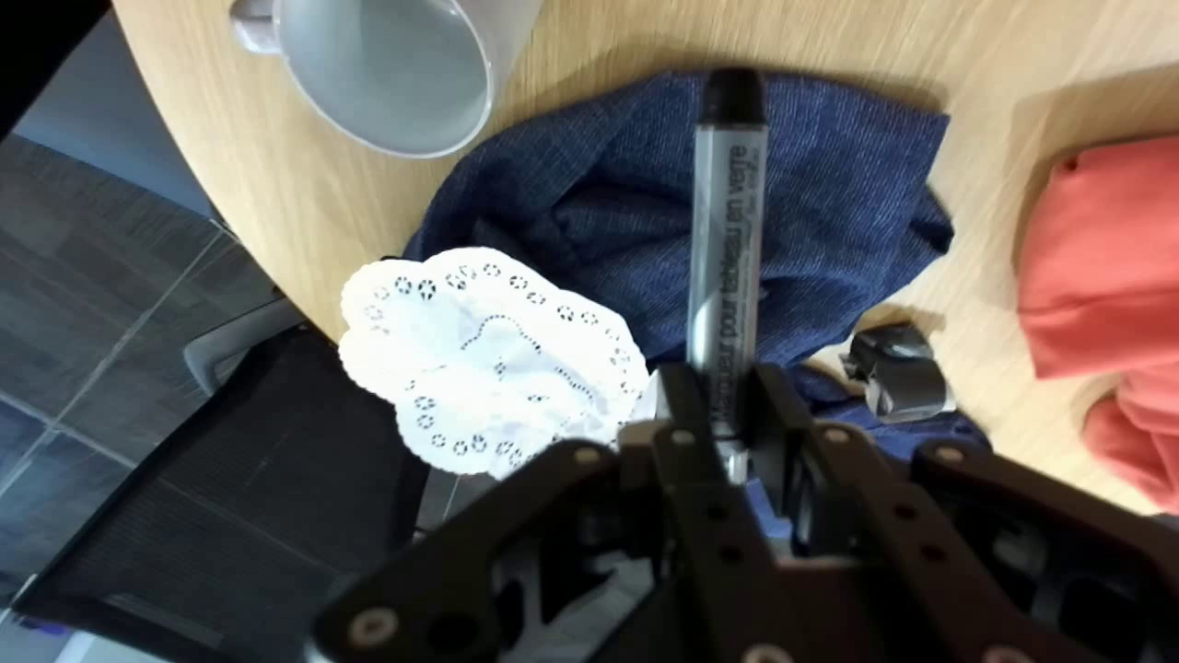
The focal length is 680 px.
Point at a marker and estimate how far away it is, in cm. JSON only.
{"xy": [728, 249], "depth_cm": 15.5}
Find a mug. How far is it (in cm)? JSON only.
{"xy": [387, 74], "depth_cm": 30.6}
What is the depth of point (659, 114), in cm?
39.4
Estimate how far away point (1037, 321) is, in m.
0.449
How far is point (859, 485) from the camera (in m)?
0.105
